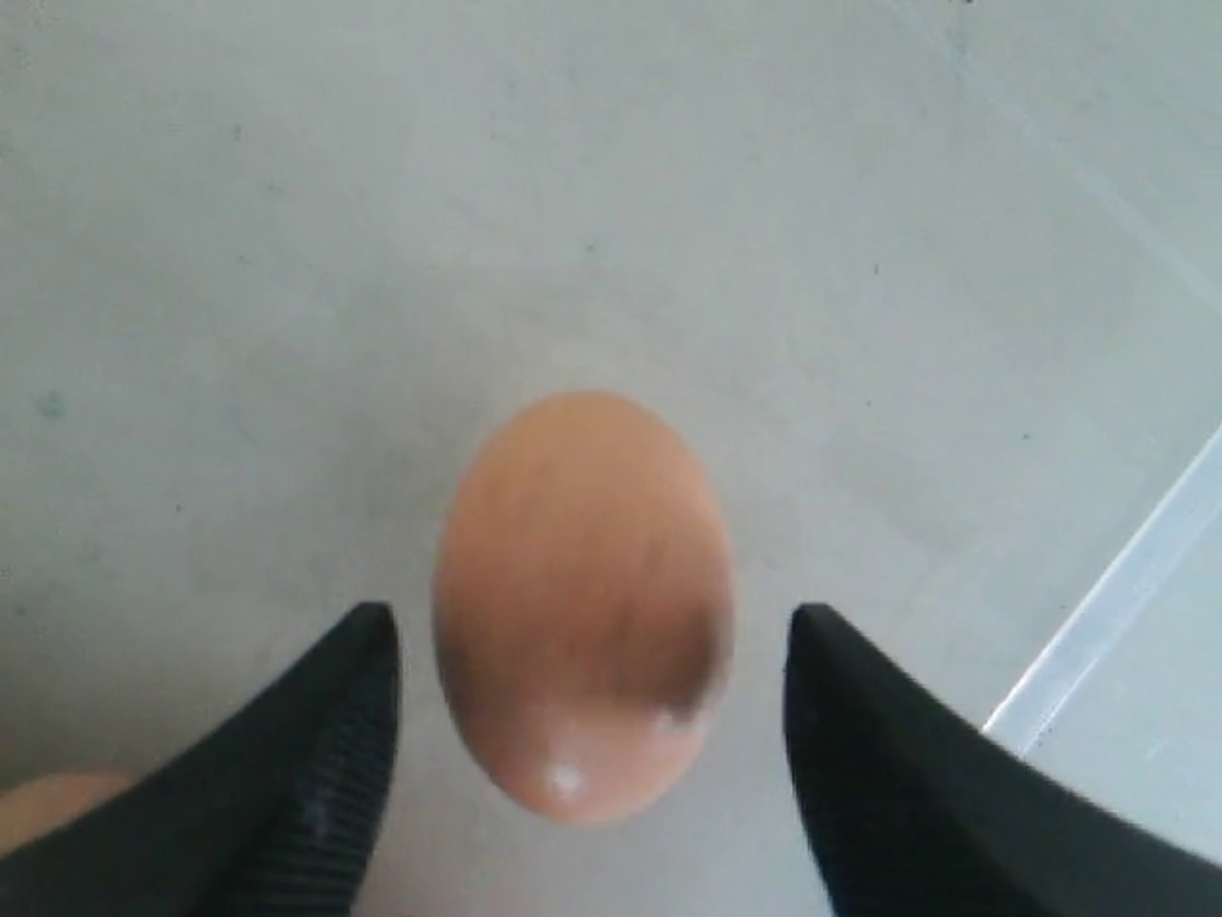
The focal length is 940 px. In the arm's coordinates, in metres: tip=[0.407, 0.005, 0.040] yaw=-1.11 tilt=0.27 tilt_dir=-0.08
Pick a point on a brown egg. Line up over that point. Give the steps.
Brown egg: pixel (583, 583)
Spot straight below the gripper: (603, 668)
Gap right in the picture ≈ -0.002 m
Gap up in the picture ≈ 0.010 m
Picture right, in the arm's axes = (cos(yaw), sin(yaw)) = (cos(-1.11), sin(-1.11)) = (0.445, -0.896)
Picture up, in the arm's axes = (-sin(yaw), cos(yaw)) = (0.896, 0.445)
Move = gap right × picture right + gap up × picture up = -0.002 × (0.445, -0.896) + 0.010 × (0.896, 0.445) = (0.008, 0.006) m
Goal = tip + move = (0.407, 0.005) + (0.008, 0.006) = (0.415, 0.011) m
Length of the move = √(0.008² + 0.006²) = 0.010 m
Lined up to begin with (within 0.02 m)? 0.010 < 0.02, so yes
